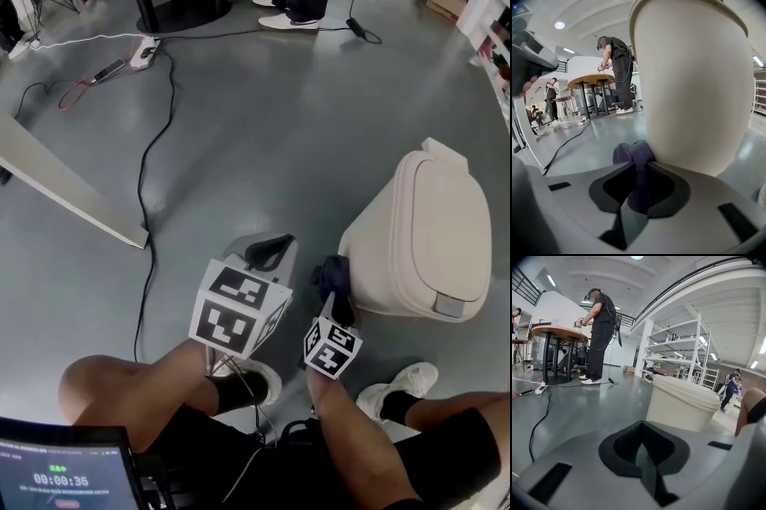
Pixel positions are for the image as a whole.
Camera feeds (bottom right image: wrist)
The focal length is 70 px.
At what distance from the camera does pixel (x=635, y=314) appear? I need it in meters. 4.865 meters
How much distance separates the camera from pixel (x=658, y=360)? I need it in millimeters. 2047 millimeters
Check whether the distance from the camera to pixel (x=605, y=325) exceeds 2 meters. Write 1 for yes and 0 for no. 0
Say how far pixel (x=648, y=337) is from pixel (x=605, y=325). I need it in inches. 83.8 inches
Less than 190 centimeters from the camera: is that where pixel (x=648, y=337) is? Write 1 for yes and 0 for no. 0
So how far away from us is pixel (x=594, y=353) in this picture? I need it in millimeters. 946 millimeters
